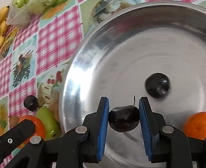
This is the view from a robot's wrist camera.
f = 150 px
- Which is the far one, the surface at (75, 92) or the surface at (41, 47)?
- The surface at (41, 47).
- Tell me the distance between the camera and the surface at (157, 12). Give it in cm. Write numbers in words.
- Seventeen centimetres.
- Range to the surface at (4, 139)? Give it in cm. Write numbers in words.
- Twelve centimetres.
